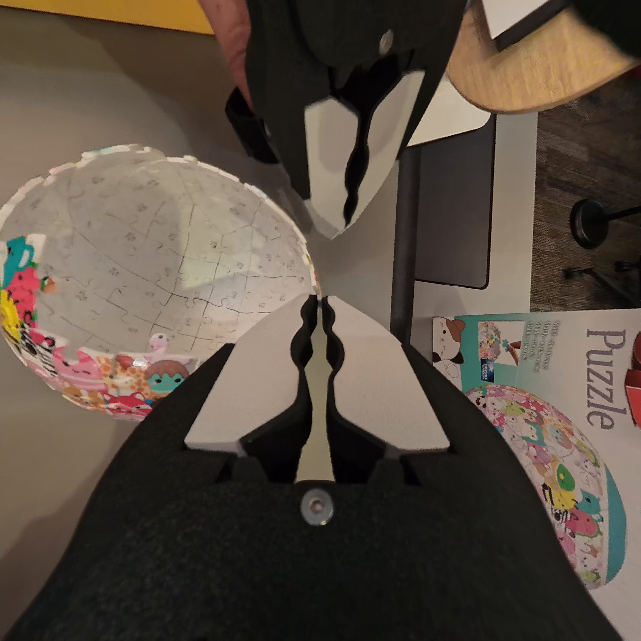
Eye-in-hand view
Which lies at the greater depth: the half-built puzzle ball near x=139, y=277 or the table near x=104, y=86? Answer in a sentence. Of the two, the half-built puzzle ball near x=139, y=277 and the table near x=104, y=86, the farther is the table.
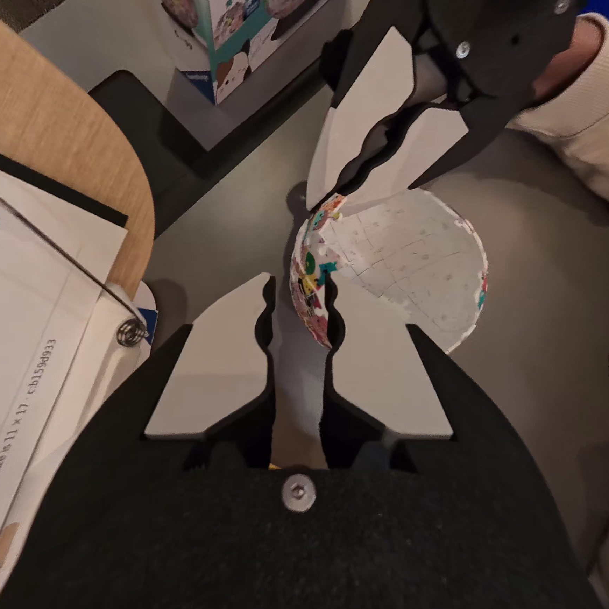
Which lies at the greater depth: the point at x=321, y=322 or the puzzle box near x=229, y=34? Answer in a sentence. Of the two, the point at x=321, y=322 and the puzzle box near x=229, y=34, the farther is the puzzle box near x=229, y=34.
